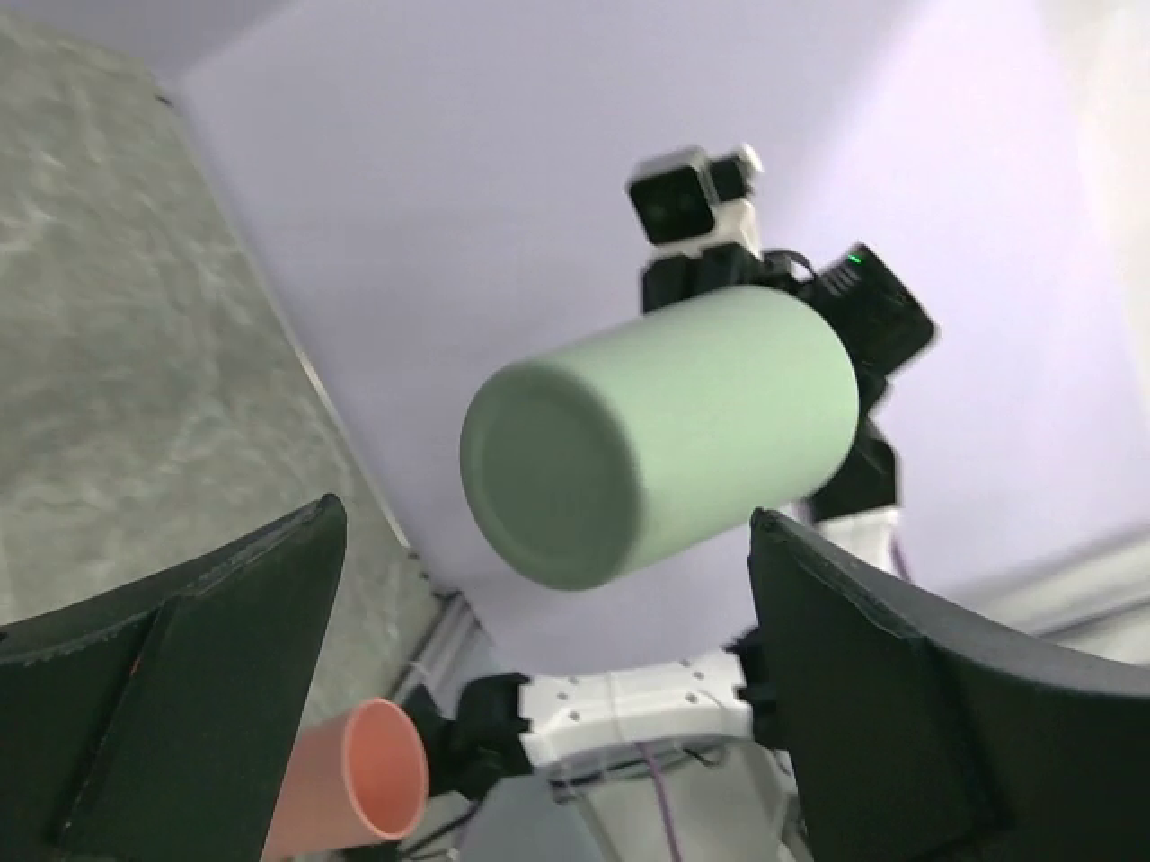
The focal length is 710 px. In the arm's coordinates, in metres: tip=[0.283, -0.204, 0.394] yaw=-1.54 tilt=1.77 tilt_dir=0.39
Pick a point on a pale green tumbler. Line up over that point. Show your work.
Pale green tumbler: pixel (636, 440)
Where the gripper would land: left of the picture
Gap right in the picture ≈ 0.004 m
Gap up in the picture ≈ 0.021 m
Picture right, in the arm's axes = (cos(yaw), sin(yaw)) = (cos(-1.54), sin(-1.54)) = (0.031, -1.000)
Picture up, in the arm's axes = (-sin(yaw), cos(yaw)) = (1.000, 0.031)
Move = gap right * picture right + gap up * picture up = 0.004 * (0.031, -1.000) + 0.021 * (1.000, 0.031) = (0.021, -0.003) m
Target = tip + move = (0.283, -0.204) + (0.021, -0.003) = (0.304, -0.207) m
Distance to move = sqrt(0.021^2 + (-0.003)^2) = 0.021 m
Lined up before moving (within 0.02 m)? 0.021 >= 0.02, so no
